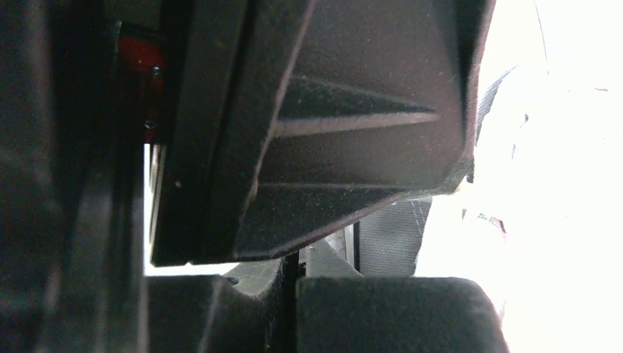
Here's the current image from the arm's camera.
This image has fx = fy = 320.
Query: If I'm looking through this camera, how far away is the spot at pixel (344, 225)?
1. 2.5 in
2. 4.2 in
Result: 1
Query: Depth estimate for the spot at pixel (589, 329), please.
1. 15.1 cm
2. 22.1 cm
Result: 1
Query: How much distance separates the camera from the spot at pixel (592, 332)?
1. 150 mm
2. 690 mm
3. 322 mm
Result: 1
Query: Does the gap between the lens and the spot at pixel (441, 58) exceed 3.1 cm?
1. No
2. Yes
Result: 2
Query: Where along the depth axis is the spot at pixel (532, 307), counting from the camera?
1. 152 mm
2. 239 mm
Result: 1
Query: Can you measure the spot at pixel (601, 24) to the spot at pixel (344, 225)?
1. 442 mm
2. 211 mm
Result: 2
